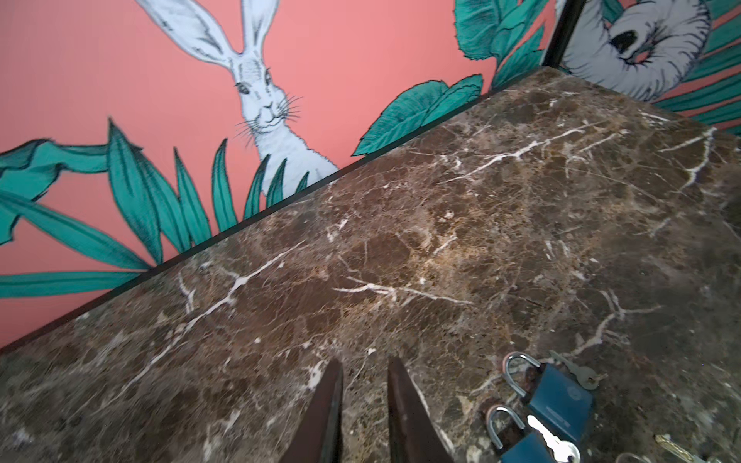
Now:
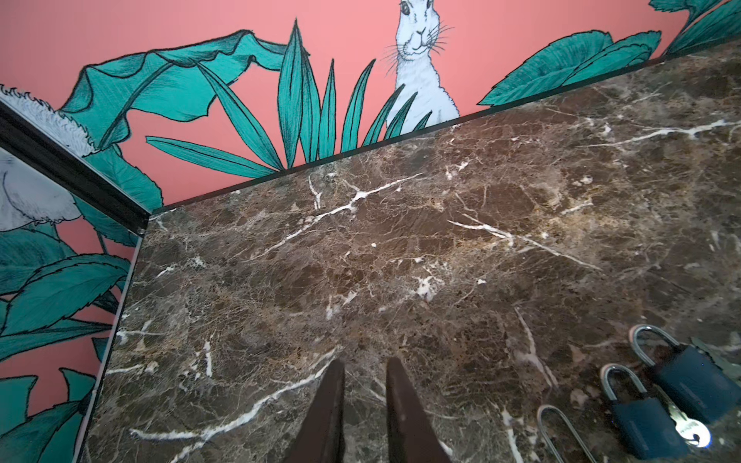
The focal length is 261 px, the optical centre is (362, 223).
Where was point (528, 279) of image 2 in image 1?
[413, 334]
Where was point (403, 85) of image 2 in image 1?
[268, 155]
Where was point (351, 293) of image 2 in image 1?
[233, 413]
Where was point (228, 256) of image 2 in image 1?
[68, 413]
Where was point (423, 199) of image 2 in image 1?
[307, 270]
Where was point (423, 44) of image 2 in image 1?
[275, 116]
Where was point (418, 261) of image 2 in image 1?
[307, 346]
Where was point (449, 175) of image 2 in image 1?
[331, 236]
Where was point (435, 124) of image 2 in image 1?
[316, 181]
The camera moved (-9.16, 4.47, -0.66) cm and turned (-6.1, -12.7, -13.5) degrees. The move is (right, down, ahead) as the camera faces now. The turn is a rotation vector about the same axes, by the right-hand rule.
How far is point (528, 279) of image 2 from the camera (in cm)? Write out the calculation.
In image 1: (413, 334)
Lens distortion: small
Corrected for the turn = (413, 334) rotated by (6.1, 12.7, 13.5) degrees = (447, 324)
Disparity in x = 447 − 528 = -81 px
Pixels from centre = 447 − 362 = 85 px
Depth = (focal length × move right − pixels from centre × move ahead) ÷ disparity = (261 × (-9.16) − 85 × (-0.66)) ÷ (-81) = (-2390.76 − (-56.1)) ÷ (-81) = -2334.66 ÷ (-81) = 28.8 cm
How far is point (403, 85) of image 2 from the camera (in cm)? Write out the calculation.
In image 1: (268, 155)
Lens distortion: small, but non-square pixels can throw off triangulation
Estimated depth ≈ 42.2 cm
